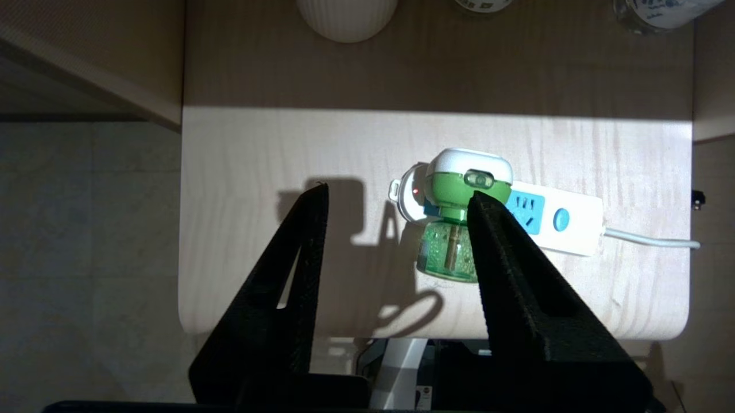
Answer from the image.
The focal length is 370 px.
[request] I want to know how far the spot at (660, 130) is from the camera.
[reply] About 0.342 metres.
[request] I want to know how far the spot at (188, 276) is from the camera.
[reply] About 0.330 metres.
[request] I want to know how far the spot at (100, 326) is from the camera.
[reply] About 1.133 metres.
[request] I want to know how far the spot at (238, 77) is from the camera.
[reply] About 0.330 metres.
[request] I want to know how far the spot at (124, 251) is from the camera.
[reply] About 1.109 metres.
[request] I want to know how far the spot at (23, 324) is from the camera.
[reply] About 1.126 metres.
